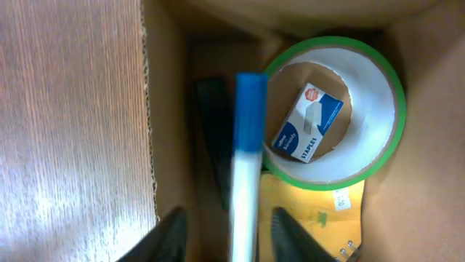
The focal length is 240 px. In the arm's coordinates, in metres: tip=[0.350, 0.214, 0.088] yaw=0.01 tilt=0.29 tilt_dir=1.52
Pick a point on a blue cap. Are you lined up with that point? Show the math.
Blue cap: at (251, 82)
Going straight down, the gripper lands at: (228, 167)
Gap right in the picture ≈ 0.010 m
Gap up in the picture ≈ 0.054 m
Picture right, in the arm's axes = (cos(yaw), sin(yaw)) = (cos(0.01), sin(0.01)) = (1.000, 0.010)
Picture up, in the arm's axes = (-sin(yaw), cos(yaw)) = (-0.010, 1.000)
Move = gap right * picture right + gap up * picture up = 0.010 * (1.000, 0.010) + 0.054 * (-0.010, 1.000) = (0.009, 0.054) m
Goal = tip + move = (0.350, 0.214) + (0.009, 0.054) = (0.359, 0.268) m
Distance to move = sqrt(0.009^2 + 0.054^2) = 0.055 m
Lined up (within 0.02 m)? 0.055 >= 0.02, so no
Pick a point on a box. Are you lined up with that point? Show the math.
Box: at (317, 108)
Going straight down, the gripper lands at: (228, 167)
Gap right in the picture ≈ 0.063 m
Gap up in the picture ≈ 0.040 m
Picture right, in the arm's axes = (cos(yaw), sin(yaw)) = (cos(0.01), sin(0.01)) = (1.000, 0.010)
Picture up, in the arm's axes = (-sin(yaw), cos(yaw)) = (-0.010, 1.000)
Move = gap right * picture right + gap up * picture up = 0.063 * (1.000, 0.010) + 0.040 * (-0.010, 1.000) = (0.063, 0.041) m
Goal = tip + move = (0.350, 0.214) + (0.063, 0.041) = (0.413, 0.255) m
Distance to move = sqrt(0.063^2 + 0.041^2) = 0.075 m
Lined up (within 0.02 m)? 0.075 >= 0.02, so no
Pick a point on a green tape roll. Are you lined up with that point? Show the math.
Green tape roll: at (335, 44)
Going straight down, the gripper lands at: (228, 167)
Gap right in the picture ≈ 0.058 m
Gap up in the picture ≈ 0.077 m
Picture right, in the arm's axes = (cos(yaw), sin(yaw)) = (cos(0.01), sin(0.01)) = (1.000, 0.010)
Picture up, in the arm's axes = (-sin(yaw), cos(yaw)) = (-0.010, 1.000)
Move = gap right * picture right + gap up * picture up = 0.058 * (1.000, 0.010) + 0.077 * (-0.010, 1.000) = (0.057, 0.078) m
Goal = tip + move = (0.350, 0.214) + (0.057, 0.078) = (0.407, 0.292) m
Distance to move = sqrt(0.057^2 + 0.078^2) = 0.097 m
Lined up (within 0.02 m)? 0.097 >= 0.02, so no
